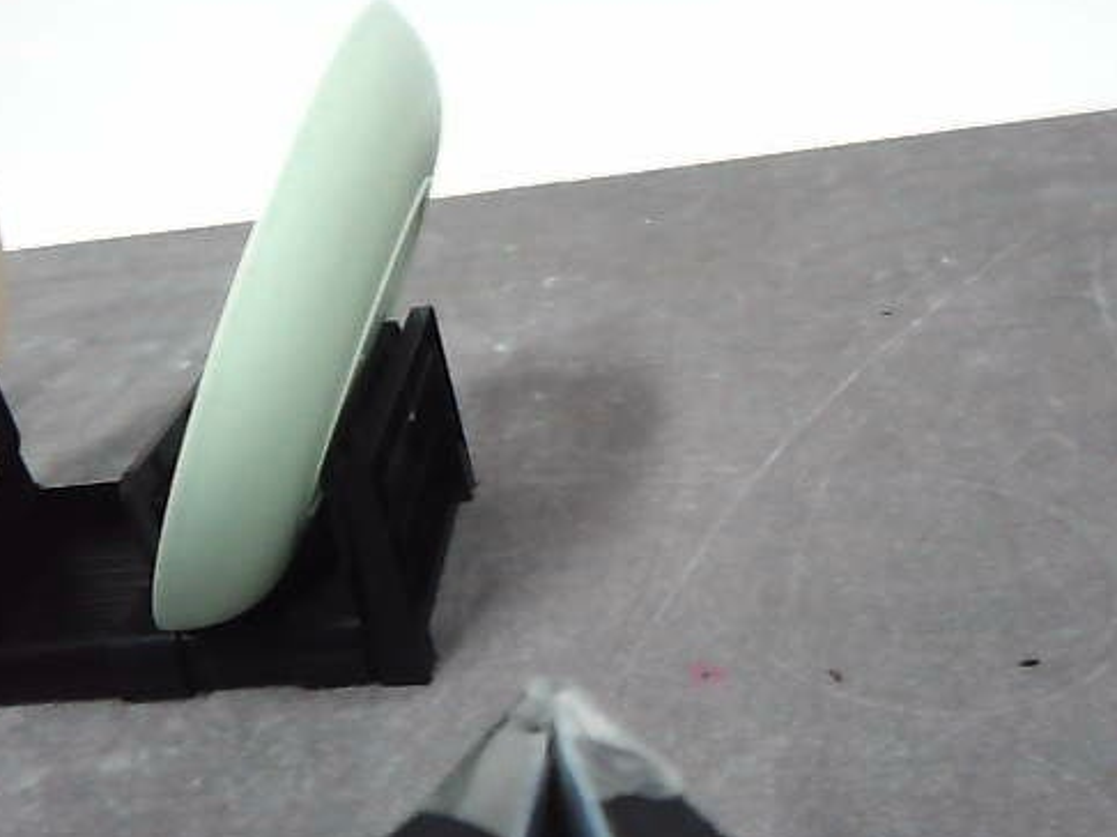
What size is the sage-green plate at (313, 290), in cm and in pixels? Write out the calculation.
Actual size ≈ 17.1 cm
Edges: (183, 628), (411, 34)
Apparent size = √((411 − 183)² + (628 − 34)²) = 636 px
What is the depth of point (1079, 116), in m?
0.68
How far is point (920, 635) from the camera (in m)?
0.31
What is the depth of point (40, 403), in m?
0.56
